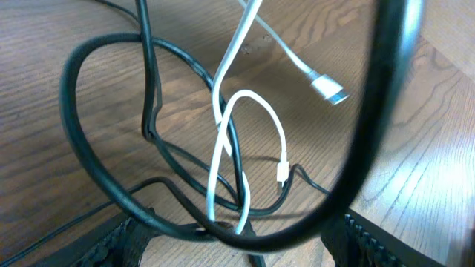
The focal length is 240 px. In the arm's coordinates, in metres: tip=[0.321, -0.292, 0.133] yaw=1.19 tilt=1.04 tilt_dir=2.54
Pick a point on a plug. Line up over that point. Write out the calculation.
Plug: at (329, 88)
Going straight down, the gripper lands at: (179, 250)
Gap right in the image ≈ 0.202 m
Gap up in the image ≈ 0.241 m
Image right, in the arm's axes = (cos(yaw), sin(yaw)) = (cos(1.19), sin(1.19)) = (0.372, 0.928)
Image up, in the arm's axes = (-sin(yaw), cos(yaw)) = (-0.928, 0.372)
Move = gap right · image right + gap up · image up = 0.202 · (0.372, 0.928) + 0.241 · (-0.928, 0.372) = (-0.149, 0.277) m
New position = tip + move = (0.321, -0.292) + (-0.149, 0.277) = (0.172, -0.015) m
Distance to move = √((-0.149)² + 0.277²) = 0.315 m
Lined up already (within 0.02 m)? 0.315 ≥ 0.02, so no
